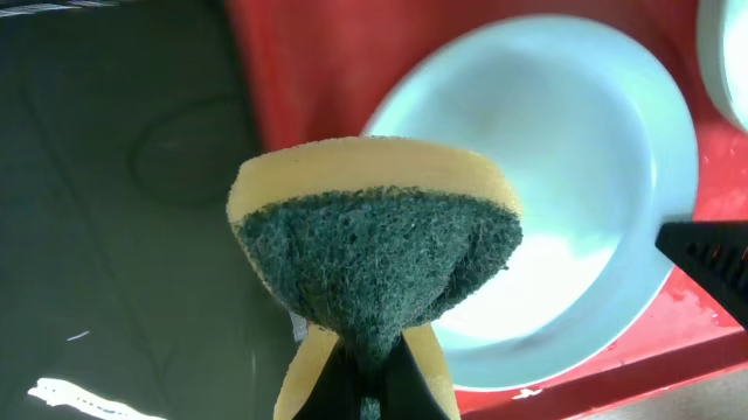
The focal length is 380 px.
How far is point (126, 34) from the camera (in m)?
0.144
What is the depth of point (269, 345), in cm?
19.5
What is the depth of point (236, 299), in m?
0.184
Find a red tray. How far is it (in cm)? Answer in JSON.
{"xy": [331, 48], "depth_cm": 16.1}
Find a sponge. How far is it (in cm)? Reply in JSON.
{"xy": [375, 219], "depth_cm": 6.5}
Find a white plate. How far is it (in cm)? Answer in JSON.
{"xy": [544, 93], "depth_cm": 18.1}
